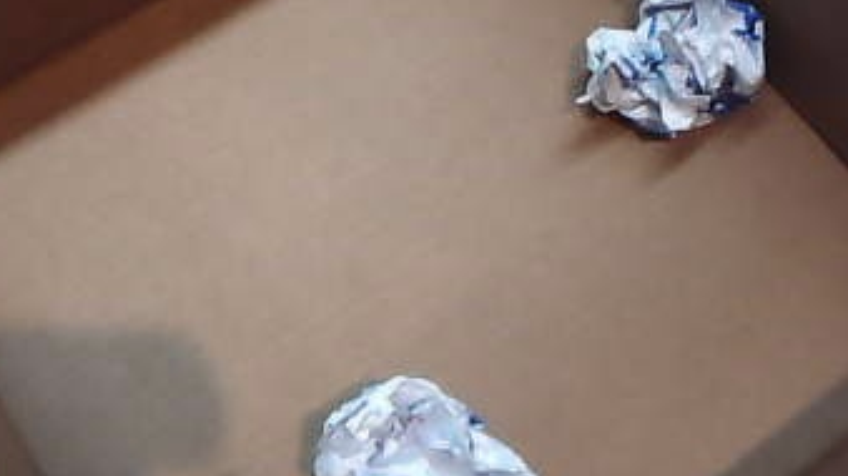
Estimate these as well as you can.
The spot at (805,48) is 2.2 centimeters above the work surface.
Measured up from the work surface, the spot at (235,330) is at 0.0 centimeters.
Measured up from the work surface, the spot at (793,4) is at 3.0 centimeters.
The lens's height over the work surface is 25.6 centimeters.
